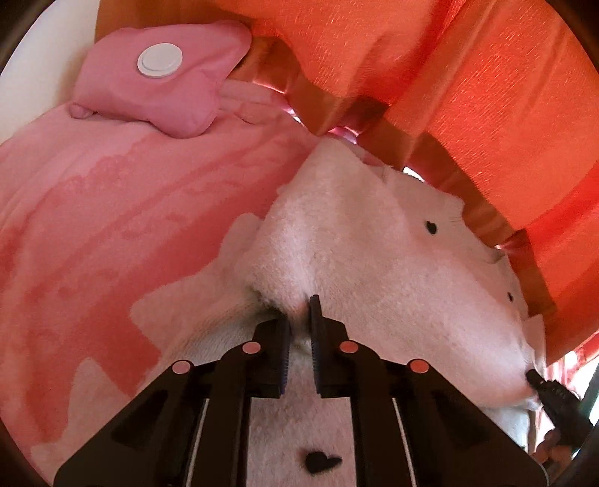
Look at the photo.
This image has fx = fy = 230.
[request] Distance from camera to the small white fluffy knit garment located at [393, 262]: does it exceed 310 millimeters? (yes/no)
[reply] no
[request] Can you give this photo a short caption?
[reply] Gripper grasping pale fabric on a bed
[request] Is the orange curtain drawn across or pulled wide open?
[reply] Drawn across
[request] In the actual world, the pink blanket located at [112, 225] is how far from the spot at pixel [278, 66]? Answer in a sentence.
[reply] Taking depth into account, the pink blanket located at [112, 225] and the spot at pixel [278, 66] are 228 millimeters apart.
[request] Which one is farther, camera-wise: the point located at [161, 94] or the spot at pixel [141, 280]? Answer in a sentence.
[reply] In terms of distance to the camera, between the point located at [161, 94] and the spot at pixel [141, 280] the larger belongs to the point located at [161, 94].
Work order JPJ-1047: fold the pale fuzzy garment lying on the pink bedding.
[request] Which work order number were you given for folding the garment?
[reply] The work order number is JPJ-1047.
[request] Camera distance of the spot at pixel [450, 191]? Answer in a sentence.
[reply] The distance from the camera to the spot at pixel [450, 191] is 272 millimeters.
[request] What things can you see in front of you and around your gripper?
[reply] Pale fuzzy cloth, pink bedding, pink pouch-like object, orange curtain, another gripper
